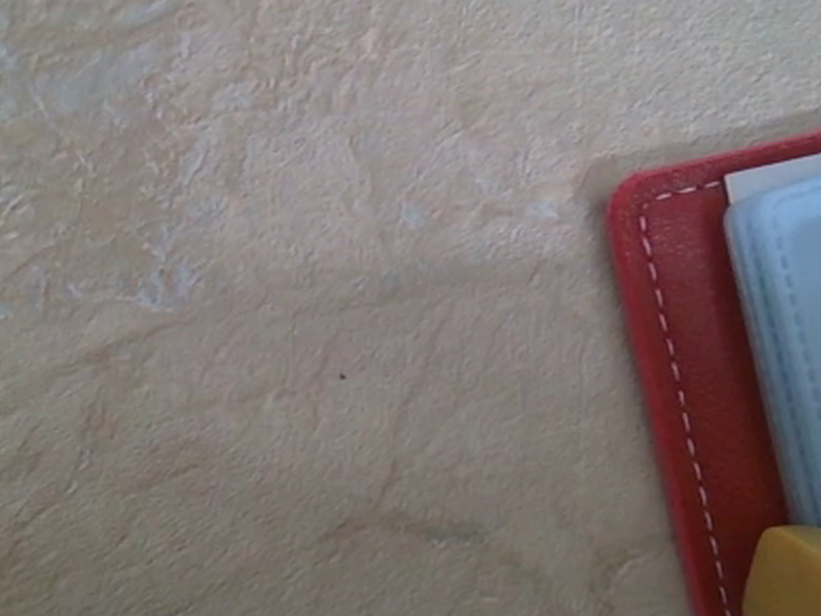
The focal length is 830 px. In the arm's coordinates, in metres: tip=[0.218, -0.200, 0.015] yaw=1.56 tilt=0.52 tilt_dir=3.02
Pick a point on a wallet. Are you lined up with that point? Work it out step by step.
Wallet: at (673, 405)
Spot straight below the gripper: (327, 565)
Error right in the picture: about 0.040 m
Error up in the picture: about 0.018 m
Picture right, in the arm's axes = (cos(yaw), sin(yaw)) = (cos(1.56), sin(1.56)) = (0.011, 1.000)
Picture up, in the arm's axes = (-sin(yaw), cos(yaw)) = (-1.000, 0.011)
Move = error right * picture right + error up * picture up = 0.040 * (0.011, 1.000) + 0.018 * (-1.000, 0.011) = (-0.018, 0.040) m
New position = tip + move = (0.218, -0.200) + (-0.018, 0.040) = (0.200, -0.160) m
Length of the move = sqrt((-0.018)^2 + 0.040^2) = 0.044 m
Lined up (within 0.02 m)? 0.044 >= 0.02, so no
